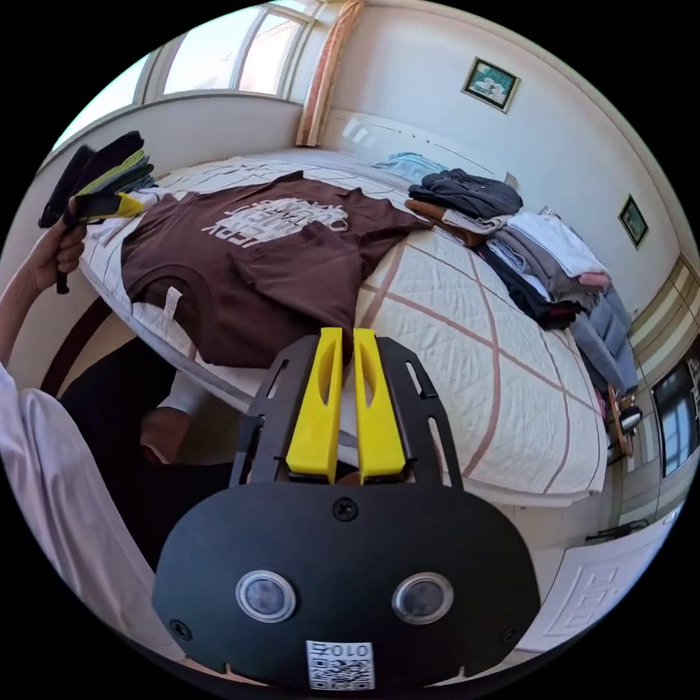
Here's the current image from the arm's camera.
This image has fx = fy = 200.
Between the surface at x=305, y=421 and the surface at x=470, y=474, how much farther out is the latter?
approximately 0.102 meters
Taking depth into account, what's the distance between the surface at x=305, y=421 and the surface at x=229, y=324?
approximately 0.152 meters
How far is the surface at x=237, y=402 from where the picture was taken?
approximately 0.204 meters
